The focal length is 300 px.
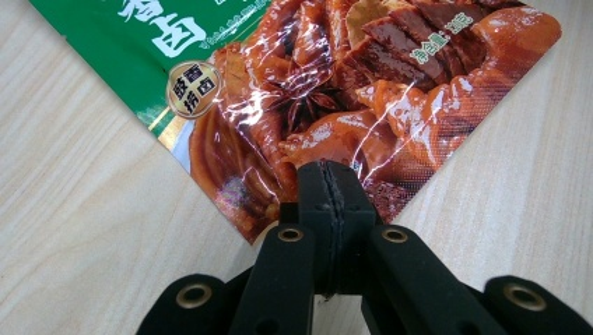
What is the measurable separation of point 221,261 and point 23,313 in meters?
0.069

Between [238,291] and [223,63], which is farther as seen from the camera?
[223,63]

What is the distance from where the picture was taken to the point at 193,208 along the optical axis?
115 millimetres

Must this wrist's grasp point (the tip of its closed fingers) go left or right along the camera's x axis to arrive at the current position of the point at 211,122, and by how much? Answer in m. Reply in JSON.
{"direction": "left", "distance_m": 0.043}

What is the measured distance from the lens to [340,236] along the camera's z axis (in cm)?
7.4

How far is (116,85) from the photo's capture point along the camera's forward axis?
0.130m

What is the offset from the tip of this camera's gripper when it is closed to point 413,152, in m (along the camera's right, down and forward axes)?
(0.034, -0.013, 0.000)

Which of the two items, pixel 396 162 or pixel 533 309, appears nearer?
pixel 533 309

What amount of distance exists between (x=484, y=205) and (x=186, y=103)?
122 mm

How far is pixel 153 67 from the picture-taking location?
129 mm

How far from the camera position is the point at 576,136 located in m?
0.122

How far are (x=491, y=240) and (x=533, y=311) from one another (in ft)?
0.206

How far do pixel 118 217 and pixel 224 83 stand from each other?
0.066 meters

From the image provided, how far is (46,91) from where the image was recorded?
0.452 feet

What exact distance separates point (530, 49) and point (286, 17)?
0.108m

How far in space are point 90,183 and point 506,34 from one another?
0.188 m

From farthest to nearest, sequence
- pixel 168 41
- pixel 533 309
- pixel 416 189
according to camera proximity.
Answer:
pixel 168 41
pixel 416 189
pixel 533 309

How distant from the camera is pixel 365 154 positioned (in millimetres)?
111

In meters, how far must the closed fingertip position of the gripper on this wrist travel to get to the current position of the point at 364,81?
0.046

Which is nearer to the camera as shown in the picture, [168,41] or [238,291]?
[238,291]

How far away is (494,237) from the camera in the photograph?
10.8 cm

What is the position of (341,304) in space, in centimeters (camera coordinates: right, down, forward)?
(1.5, 4.6, 10.1)

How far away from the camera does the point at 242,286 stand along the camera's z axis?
6.4 cm

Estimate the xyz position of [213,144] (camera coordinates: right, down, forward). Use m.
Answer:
(-0.032, -0.009, 0.117)

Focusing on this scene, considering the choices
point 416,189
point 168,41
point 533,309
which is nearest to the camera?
point 533,309

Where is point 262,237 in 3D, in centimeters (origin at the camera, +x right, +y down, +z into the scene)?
(-1.2, 2.5, 10.8)

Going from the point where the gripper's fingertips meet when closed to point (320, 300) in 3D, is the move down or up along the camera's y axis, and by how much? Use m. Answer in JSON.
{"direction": "down", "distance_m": 0.037}
